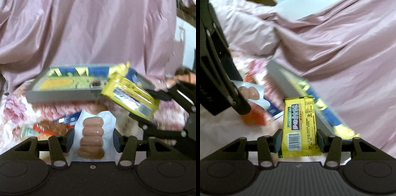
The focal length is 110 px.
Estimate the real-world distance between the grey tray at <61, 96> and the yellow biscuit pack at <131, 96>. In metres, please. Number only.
0.156
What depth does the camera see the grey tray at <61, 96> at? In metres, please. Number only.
0.255
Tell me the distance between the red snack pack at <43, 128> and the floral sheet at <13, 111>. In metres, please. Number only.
0.158
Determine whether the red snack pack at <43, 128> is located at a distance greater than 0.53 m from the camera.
No.
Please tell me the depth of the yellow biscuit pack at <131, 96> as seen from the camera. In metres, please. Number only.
0.198
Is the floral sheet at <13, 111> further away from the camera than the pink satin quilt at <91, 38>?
No.
